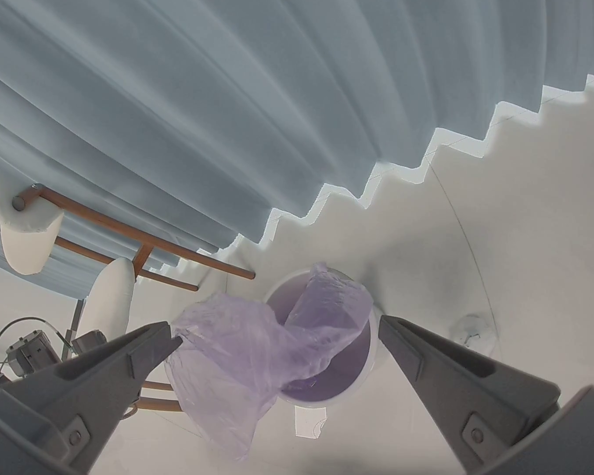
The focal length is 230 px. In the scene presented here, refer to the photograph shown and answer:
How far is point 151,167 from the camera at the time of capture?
468mm

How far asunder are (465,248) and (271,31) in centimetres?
56.9

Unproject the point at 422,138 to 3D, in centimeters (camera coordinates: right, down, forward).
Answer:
(30.0, -22.6, 47.1)

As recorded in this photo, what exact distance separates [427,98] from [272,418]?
894mm

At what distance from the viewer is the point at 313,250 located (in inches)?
27.21

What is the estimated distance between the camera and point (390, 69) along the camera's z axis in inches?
12.58

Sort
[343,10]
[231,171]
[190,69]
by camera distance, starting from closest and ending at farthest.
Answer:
[343,10], [190,69], [231,171]

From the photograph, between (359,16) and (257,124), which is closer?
(359,16)

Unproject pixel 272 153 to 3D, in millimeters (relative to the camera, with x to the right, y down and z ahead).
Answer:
(-60, -208, 543)

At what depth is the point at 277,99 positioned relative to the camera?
0.37 m

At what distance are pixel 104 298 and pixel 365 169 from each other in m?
0.71

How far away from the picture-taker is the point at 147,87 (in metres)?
0.31

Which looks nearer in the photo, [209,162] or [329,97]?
[329,97]

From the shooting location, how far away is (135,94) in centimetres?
34.8

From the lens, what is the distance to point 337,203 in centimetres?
69.4

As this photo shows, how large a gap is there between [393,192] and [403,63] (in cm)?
33.9

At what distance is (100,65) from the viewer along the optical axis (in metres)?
0.26

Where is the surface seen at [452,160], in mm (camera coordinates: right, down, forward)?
(409, -188, 509)

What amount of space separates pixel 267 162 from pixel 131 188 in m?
0.41

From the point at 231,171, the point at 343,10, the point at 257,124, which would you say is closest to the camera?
the point at 343,10

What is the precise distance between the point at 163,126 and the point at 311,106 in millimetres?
365

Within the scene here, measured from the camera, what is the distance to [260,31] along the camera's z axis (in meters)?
0.27

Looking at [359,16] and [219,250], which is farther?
[219,250]
